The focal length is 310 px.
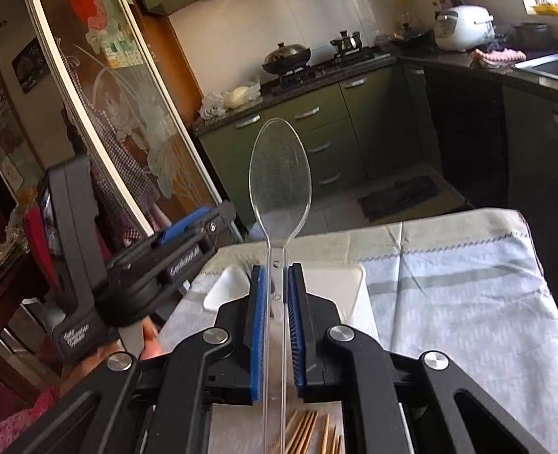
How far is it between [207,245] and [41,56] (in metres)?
2.901

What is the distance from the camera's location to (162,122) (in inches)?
53.81

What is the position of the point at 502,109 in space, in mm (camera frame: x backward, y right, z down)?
(-776, 760, -375)

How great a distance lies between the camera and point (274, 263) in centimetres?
13.3

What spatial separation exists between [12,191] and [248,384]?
12.571 ft

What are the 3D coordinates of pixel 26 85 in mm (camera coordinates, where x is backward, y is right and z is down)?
(-1838, -2292, -1221)

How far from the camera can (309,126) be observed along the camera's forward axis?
5.509ft

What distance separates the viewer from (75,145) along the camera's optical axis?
3.417 ft

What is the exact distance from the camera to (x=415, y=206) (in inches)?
63.77

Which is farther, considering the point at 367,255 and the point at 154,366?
the point at 367,255

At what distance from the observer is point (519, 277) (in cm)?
30.5

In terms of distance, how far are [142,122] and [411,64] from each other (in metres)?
1.352

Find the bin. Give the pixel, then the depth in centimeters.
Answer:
(344,278), 24.2 centimeters

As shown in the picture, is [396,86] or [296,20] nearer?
[396,86]

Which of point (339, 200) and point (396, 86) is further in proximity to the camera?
point (339, 200)

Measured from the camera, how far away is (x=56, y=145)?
2.188 metres

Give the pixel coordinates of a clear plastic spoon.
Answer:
(280, 183)

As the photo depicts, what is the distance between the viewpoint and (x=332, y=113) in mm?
1636

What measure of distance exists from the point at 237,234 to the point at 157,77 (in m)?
1.062
